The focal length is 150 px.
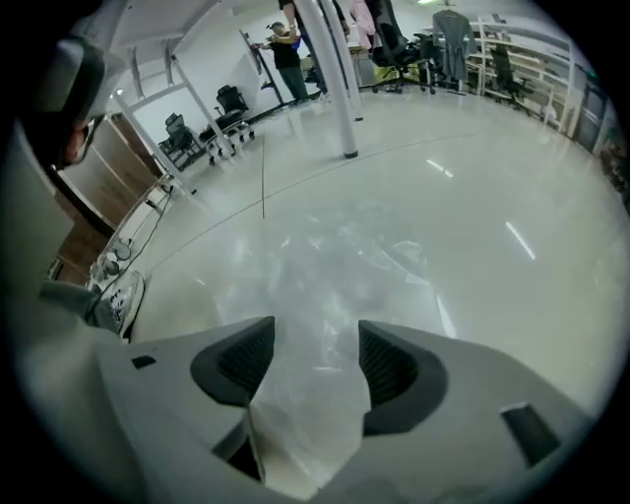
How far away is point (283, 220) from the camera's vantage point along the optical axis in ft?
0.76

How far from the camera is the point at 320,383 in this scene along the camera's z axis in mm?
115

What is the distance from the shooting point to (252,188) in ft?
1.08

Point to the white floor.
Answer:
(492, 176)

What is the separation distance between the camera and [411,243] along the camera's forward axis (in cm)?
15.3

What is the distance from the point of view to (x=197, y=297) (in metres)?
0.20

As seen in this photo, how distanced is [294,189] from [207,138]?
34.57 inches

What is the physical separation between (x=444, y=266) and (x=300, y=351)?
176 millimetres

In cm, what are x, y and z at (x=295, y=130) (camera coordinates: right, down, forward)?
(-10.1, -55.0, 57.4)

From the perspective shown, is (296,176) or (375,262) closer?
(375,262)

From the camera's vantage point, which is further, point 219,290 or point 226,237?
point 226,237

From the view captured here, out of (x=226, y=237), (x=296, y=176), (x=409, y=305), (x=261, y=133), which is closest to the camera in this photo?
(x=409, y=305)

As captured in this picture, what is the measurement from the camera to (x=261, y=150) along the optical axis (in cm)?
52.7

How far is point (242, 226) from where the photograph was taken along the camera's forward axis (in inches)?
10.04

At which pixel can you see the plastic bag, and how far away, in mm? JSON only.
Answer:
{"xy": [331, 282], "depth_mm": 167}

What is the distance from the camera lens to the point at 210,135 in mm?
611

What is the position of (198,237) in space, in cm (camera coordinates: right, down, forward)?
(-27.9, -2.7, 29.2)

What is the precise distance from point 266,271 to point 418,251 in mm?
192

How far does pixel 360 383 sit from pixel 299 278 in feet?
0.43
